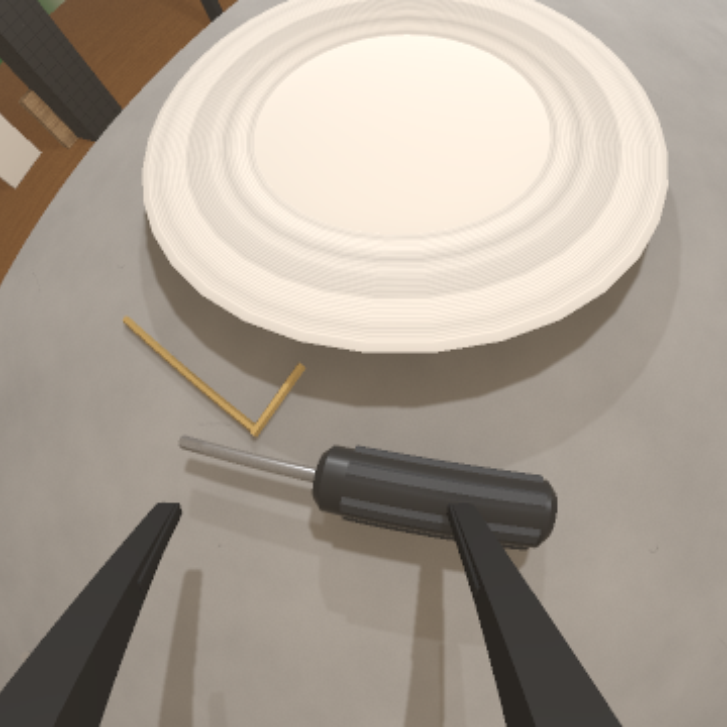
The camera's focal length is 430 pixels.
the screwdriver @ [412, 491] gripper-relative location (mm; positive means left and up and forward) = [-29, 2, 7]
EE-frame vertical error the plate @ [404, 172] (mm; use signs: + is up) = 97
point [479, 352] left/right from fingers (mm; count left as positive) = -58
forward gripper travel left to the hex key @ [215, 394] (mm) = 53
